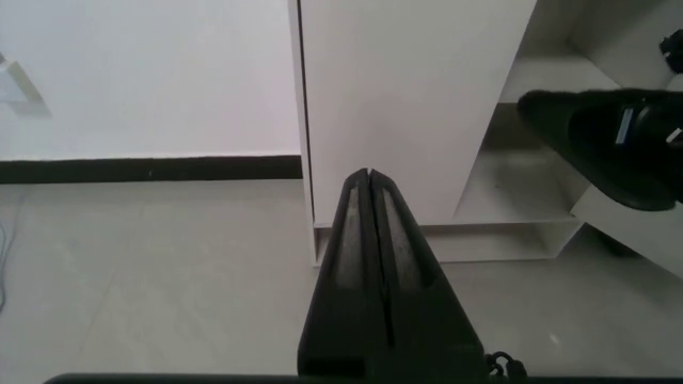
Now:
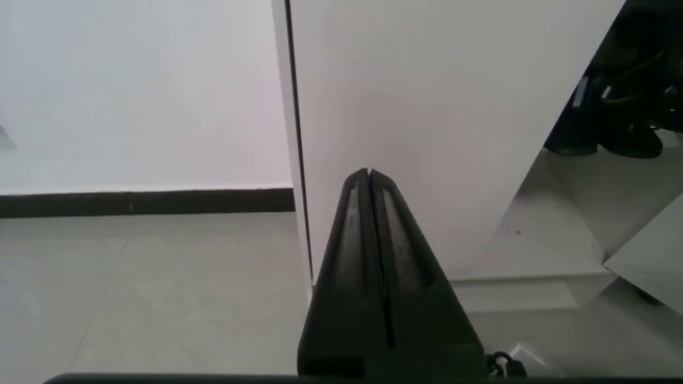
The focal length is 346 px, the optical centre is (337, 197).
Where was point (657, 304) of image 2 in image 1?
[624, 256]
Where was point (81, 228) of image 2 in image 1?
[105, 193]
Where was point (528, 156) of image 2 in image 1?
[491, 97]
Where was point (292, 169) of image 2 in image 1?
[301, 106]
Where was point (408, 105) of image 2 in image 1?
[391, 49]
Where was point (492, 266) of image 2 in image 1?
[472, 212]
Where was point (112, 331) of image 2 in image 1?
[137, 276]
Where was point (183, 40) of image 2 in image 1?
[203, 16]
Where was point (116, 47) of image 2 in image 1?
[146, 22]
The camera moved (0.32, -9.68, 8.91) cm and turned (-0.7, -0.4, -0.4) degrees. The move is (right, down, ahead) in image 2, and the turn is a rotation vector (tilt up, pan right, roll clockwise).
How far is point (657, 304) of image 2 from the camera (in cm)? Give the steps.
In image 1: (624, 256)
Lens distortion: too large to triangulate
Depth by eye ≈ 72.3 cm
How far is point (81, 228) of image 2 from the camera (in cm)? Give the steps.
In image 1: (105, 193)
Lens distortion: small
Without the rotation = (105, 193) rotated by (0.7, 0.4, 0.4) degrees = (108, 187)
Disparity in y = 187 - 228 = -41 px
Pixels from centre = 187 - 197 = -10 px
Depth = (focal length · move down - pixels from centre · move ahead) / disparity = (346 · (-9.68) - (-10) · 8.91) / (-41) = (-3349.28 - (-89.1)) / (-41) = -3260.18 / (-41) = 79.5 cm
